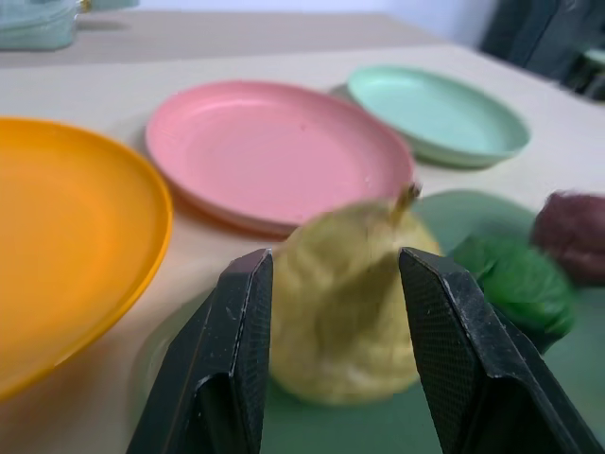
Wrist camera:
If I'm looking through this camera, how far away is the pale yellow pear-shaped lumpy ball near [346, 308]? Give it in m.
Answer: 0.109
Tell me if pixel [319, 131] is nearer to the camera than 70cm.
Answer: Yes
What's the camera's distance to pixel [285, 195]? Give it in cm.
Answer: 25.6
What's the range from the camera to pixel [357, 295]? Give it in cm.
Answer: 10.8
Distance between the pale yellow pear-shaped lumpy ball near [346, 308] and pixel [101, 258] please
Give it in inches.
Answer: 5.4
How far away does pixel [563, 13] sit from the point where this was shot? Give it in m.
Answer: 0.982
